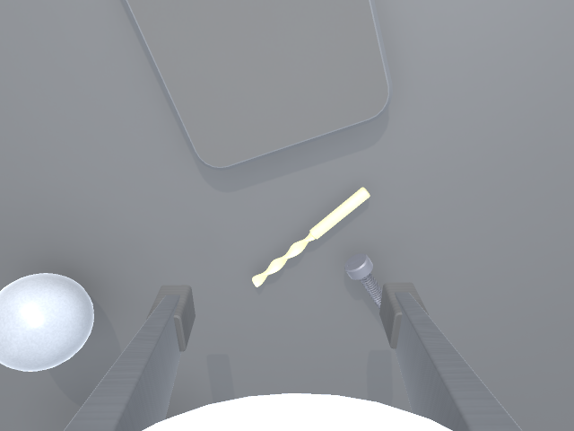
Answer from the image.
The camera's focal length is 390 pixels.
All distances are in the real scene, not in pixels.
distance from the spot at (518, 90) to the spot at (71, 291) is roughly 19.1 cm
The spot at (59, 309) lies at roughly 15.3 cm from the camera.
Between the spot at (518, 90) and the spot at (21, 254), the lens is nearest to the spot at (518, 90).
Of the spot at (293, 388) and the ball at (43, 321), the more distant from the viewpoint is the spot at (293, 388).
The depth of the bolt at (361, 271) is 16.3 cm.
